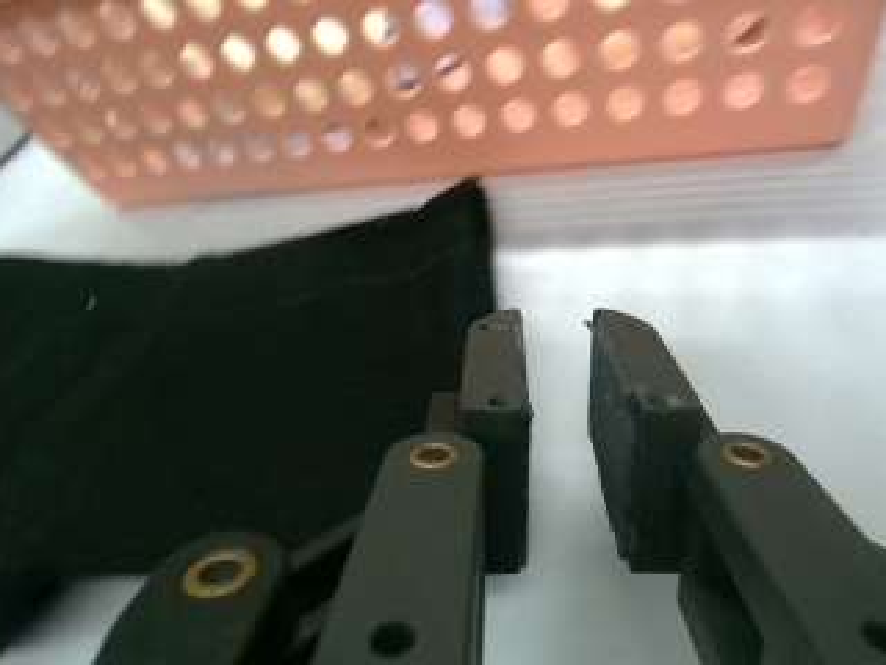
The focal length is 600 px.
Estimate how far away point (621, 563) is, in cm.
11.2
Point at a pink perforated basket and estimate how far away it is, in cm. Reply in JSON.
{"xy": [197, 98], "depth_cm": 18.5}
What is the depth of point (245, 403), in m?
0.127
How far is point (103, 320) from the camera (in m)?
0.168
